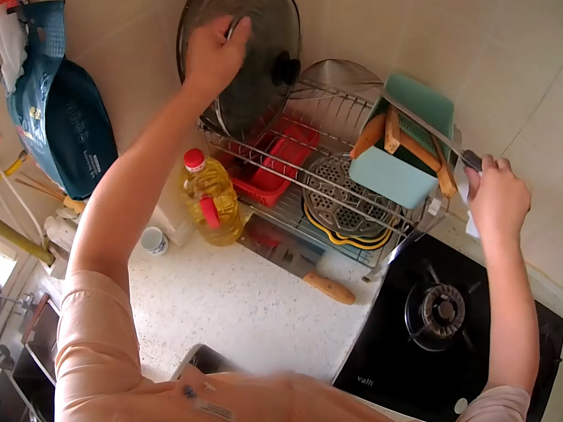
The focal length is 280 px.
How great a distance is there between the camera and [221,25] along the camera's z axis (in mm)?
248

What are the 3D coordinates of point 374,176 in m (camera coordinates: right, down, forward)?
(0.142, -0.053, 0.405)

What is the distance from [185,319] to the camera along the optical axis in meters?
0.57

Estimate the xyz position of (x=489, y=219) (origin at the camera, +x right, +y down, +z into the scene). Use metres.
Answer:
(0.234, 0.008, 0.246)

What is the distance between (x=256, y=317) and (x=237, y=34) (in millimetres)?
542

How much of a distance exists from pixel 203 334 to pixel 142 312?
0.17 metres

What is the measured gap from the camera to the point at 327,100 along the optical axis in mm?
532

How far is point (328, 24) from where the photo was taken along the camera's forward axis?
462 mm

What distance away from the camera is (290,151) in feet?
1.90

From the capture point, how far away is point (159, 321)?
1.876 ft

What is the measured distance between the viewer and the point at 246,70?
1.440 ft

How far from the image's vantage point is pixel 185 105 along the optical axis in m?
0.25

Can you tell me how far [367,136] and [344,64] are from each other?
215mm

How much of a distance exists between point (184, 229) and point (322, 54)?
20.28 inches

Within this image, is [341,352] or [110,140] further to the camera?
[341,352]

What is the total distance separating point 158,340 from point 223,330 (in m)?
0.16

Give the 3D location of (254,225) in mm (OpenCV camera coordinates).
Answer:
(-69, 36, 701)

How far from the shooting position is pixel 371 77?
1.412 feet

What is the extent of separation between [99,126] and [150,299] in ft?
1.52
